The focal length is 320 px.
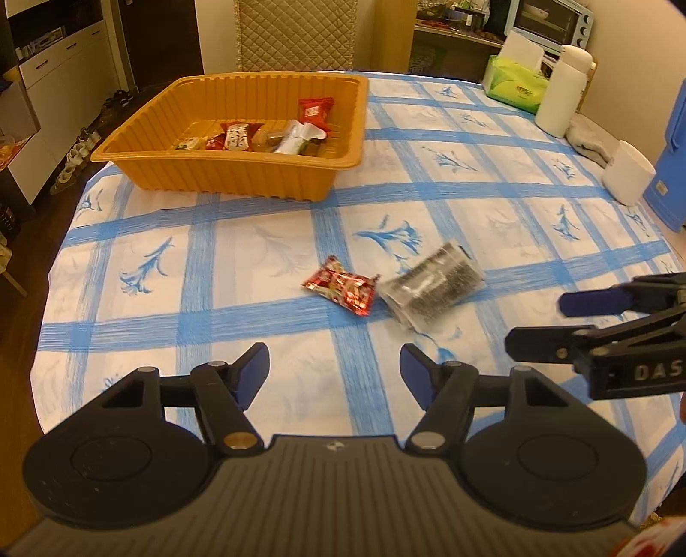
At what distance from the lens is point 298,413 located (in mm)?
187

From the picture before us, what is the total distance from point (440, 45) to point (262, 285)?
56.76 inches

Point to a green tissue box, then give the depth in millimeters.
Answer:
(517, 84), 471 millimeters

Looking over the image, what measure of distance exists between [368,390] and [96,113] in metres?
2.878

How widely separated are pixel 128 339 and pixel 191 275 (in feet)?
0.244

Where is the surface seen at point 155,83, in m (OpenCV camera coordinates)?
(-1.728, -1.807, 2.331)

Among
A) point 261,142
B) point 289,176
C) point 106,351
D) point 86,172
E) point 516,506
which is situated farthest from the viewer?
point 86,172

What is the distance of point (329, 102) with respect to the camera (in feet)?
1.163

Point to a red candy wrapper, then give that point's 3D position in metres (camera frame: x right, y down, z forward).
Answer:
(340, 285), at (0.004, 0.011, 0.229)

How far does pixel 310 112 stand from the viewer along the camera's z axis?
35.0 cm

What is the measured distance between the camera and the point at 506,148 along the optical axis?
0.396 meters

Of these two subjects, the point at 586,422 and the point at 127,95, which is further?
the point at 127,95

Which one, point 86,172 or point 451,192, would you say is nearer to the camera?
point 451,192

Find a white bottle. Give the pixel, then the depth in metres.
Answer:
[562, 92], 0.390 metres

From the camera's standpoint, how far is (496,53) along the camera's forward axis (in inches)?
43.35

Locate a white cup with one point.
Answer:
(628, 173)

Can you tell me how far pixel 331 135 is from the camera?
0.370m

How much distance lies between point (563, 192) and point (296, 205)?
13.98 inches

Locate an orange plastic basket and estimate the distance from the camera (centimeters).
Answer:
(142, 142), 30.3 centimeters

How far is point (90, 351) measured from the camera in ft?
0.641

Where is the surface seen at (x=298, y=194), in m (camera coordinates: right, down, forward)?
(-0.034, -0.071, 0.287)

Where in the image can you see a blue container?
[675,163]

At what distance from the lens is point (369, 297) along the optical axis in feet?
0.734
